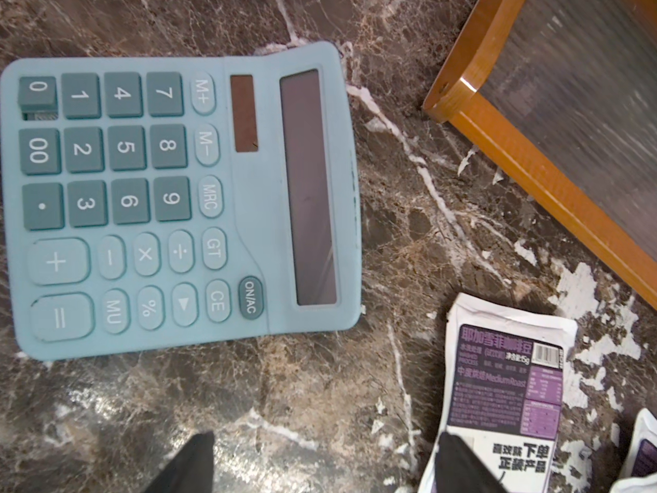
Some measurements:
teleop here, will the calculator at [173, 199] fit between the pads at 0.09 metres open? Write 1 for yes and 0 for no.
0

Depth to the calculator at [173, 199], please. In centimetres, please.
Its depth is about 14.8 centimetres.

